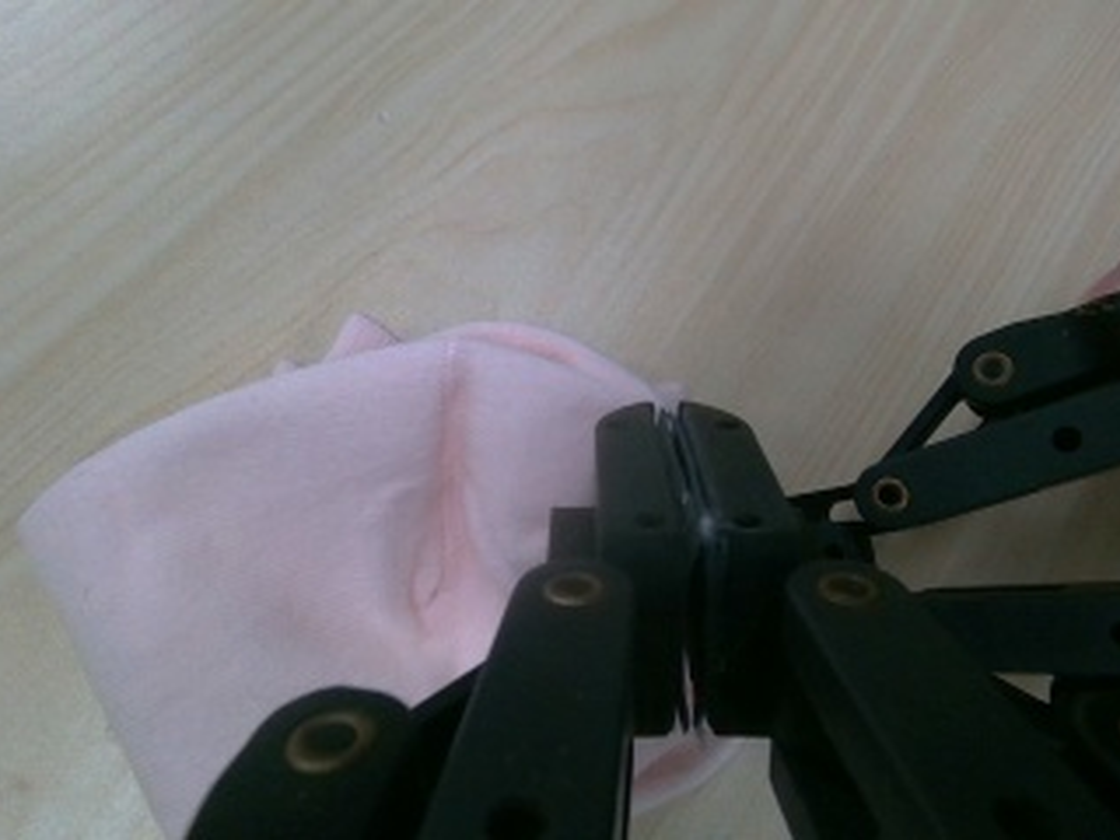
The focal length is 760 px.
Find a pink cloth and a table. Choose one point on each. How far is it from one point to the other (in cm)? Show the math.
Pink cloth: at (306, 561), depth ~ 12.0 cm
Table: at (376, 173), depth ~ 16.3 cm
Difference across the image ~ 7.5 cm
Depth difference = 16.3 - 12.0 = 4.3 cm
Distance = sqrt(difference across the image**2 + depth difference**2) = sqrt(7.5**2 + 4.3**2) = 8.6 cm
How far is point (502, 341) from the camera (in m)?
0.152
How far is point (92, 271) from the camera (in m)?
0.147
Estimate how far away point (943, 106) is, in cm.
19.3
